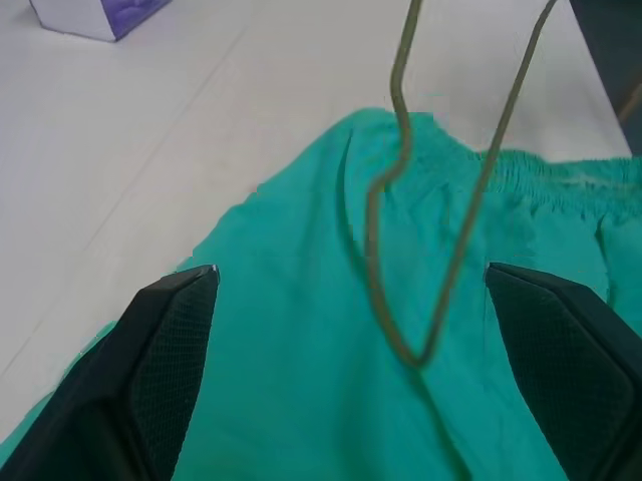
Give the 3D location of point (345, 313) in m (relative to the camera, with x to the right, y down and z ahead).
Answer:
(0.012, 0.037, 0.210)

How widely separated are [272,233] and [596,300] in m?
0.183

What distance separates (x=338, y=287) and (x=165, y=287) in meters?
0.147

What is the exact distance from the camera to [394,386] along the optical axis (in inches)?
7.36

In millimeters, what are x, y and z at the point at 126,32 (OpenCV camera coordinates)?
(-206, -223, 410)

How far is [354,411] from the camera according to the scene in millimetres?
182

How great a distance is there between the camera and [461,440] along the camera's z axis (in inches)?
6.80

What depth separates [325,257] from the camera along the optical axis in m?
0.230

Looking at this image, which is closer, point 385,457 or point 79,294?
point 385,457

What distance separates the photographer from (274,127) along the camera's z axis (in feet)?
1.052

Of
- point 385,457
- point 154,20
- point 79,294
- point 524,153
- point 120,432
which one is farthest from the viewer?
point 154,20

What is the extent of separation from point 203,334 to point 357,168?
0.184m

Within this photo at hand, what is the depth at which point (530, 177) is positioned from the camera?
28.2 centimetres

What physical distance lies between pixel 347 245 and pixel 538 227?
117 mm

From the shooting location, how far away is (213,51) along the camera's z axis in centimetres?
39.4

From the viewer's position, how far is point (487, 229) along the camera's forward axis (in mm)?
248

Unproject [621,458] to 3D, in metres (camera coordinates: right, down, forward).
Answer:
(0.046, 0.033, 0.060)

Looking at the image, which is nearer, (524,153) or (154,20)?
(524,153)

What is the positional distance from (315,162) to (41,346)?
0.625 ft

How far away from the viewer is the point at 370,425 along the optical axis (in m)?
0.178

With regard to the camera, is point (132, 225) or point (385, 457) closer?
point (385, 457)

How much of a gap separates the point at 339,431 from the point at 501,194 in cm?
18.4

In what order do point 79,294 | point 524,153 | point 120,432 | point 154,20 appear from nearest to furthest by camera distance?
point 120,432 → point 79,294 → point 524,153 → point 154,20
